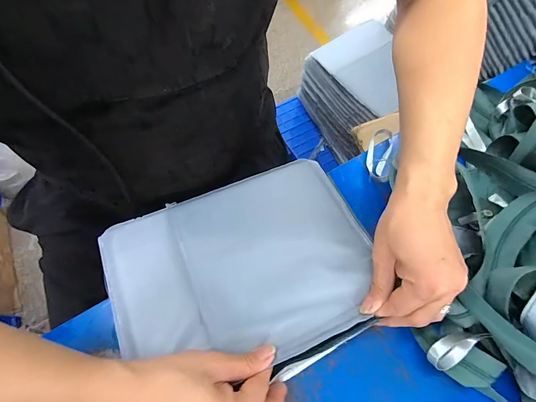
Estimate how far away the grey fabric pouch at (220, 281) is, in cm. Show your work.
Endpoints: (102, 264), (372, 264)
Real span: about 31.3 cm
Span in pixels = 372 - 102 = 270 px
Focal length: about 300 px
Distance = focal length * real span / span in pixels = 300 * 31.3 / 270 = 34.8 cm
